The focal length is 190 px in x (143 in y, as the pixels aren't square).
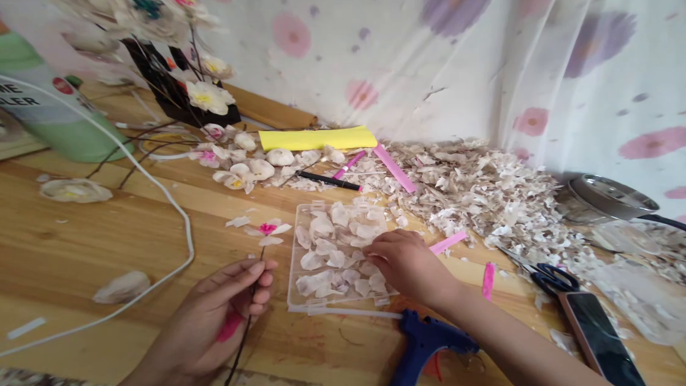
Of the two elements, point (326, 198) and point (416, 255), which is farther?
point (326, 198)

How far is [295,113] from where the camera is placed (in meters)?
0.488

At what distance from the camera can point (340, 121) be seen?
509mm

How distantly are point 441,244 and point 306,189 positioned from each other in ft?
0.932

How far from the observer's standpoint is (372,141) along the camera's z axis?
470mm

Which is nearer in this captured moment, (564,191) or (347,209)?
(347,209)

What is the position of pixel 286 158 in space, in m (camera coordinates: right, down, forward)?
(-0.104, -0.085, 0.378)

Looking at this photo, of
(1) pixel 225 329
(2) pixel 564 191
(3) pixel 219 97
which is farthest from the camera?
(2) pixel 564 191

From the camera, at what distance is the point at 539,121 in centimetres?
33.1

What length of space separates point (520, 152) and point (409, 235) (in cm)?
42.8

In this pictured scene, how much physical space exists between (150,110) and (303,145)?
0.311 metres

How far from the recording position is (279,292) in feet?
0.822

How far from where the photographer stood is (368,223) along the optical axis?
0.346 metres

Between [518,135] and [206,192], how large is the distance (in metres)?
0.623

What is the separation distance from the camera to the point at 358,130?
0.476m

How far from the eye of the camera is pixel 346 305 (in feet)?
0.803

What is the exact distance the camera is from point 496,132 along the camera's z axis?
407 mm

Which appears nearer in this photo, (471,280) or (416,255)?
(416,255)

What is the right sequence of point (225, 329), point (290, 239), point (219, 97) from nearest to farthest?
point (225, 329), point (290, 239), point (219, 97)

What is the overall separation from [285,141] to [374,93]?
0.780 feet

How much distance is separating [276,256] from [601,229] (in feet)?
2.564

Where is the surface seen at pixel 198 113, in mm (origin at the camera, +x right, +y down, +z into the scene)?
(-266, -197, 398)

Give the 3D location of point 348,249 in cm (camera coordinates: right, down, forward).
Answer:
(0.9, 11.5, 29.3)
